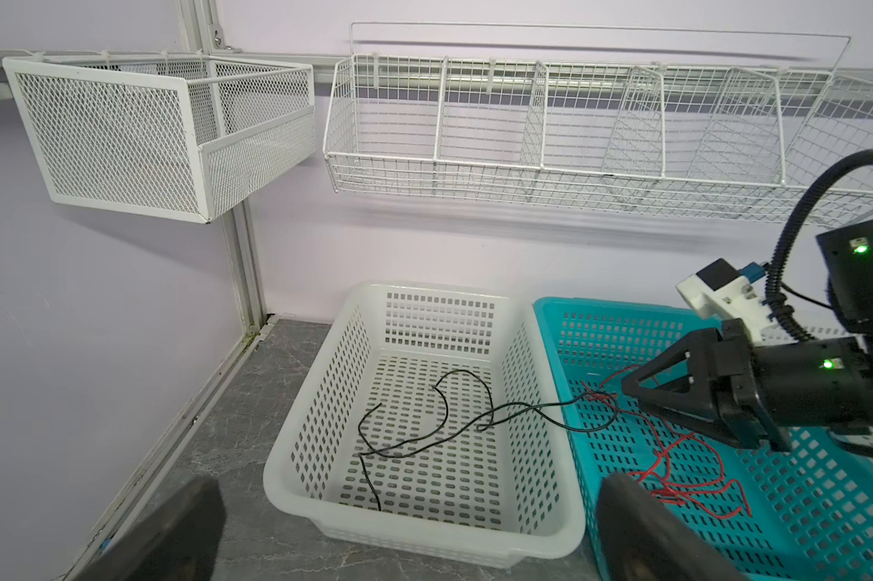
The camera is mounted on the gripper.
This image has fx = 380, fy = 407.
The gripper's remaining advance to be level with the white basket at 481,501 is 21 centimetres.
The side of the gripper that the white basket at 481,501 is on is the right.
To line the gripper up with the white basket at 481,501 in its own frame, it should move 9 centimetres to the right and 29 centimetres down.
